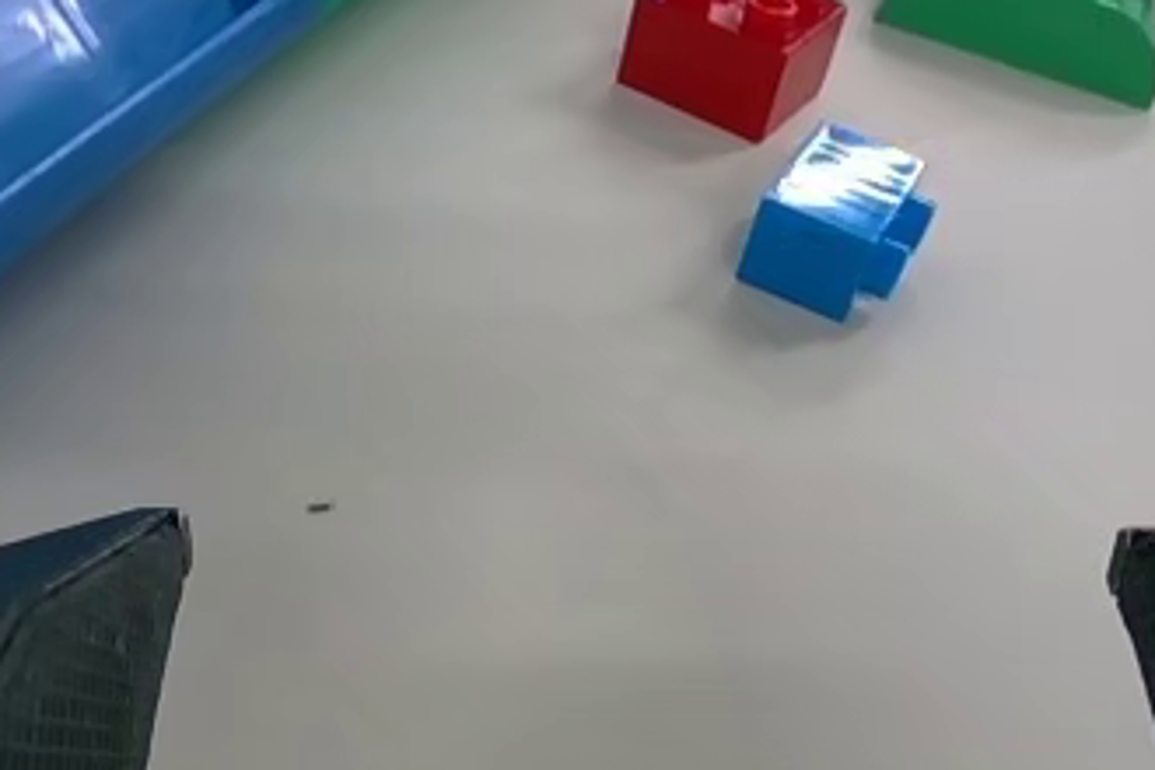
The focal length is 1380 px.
> A curtain drawn across the picture starting from the right side would cover which first, the blue block seen at (841,229) or the small green block seen at (1065,15)?
the small green block
> If the camera had to face away from the blue block seen at (841,229), which way would it rotate, right or left?
left
> If the photo were flipped vertically, which side would the small green block seen at (1065,15) be on, left or right?
right
